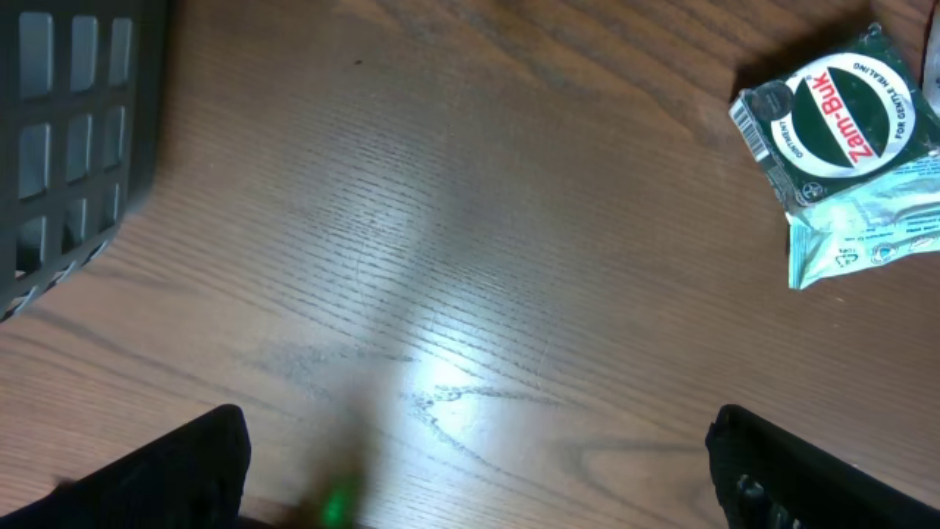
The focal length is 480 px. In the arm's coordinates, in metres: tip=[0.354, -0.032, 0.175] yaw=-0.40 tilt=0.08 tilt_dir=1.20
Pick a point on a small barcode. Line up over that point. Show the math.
Small barcode: at (745, 124)
Where the gripper would land: (473, 205)
Offset right in the picture ≈ 0.132 m
Offset up in the picture ≈ 0.047 m
Picture right, in the arm's axes = (cos(yaw), sin(yaw)) = (cos(-0.40), sin(-0.40)) = (0.921, -0.389)
Picture up, in the arm's axes = (-sin(yaw), cos(yaw)) = (0.389, 0.921)
Move = offset right × picture right + offset up × picture up = 0.132 × (0.921, -0.389) + 0.047 × (0.389, 0.921) = (0.140, -0.008) m
New position = tip + move = (0.354, -0.032) + (0.140, -0.008) = (0.494, -0.040) m
Length of the move = √(0.140² + (-0.008)²) = 0.140 m
Already lined up (within 0.02 m)? 0.140 ≥ 0.02, so no
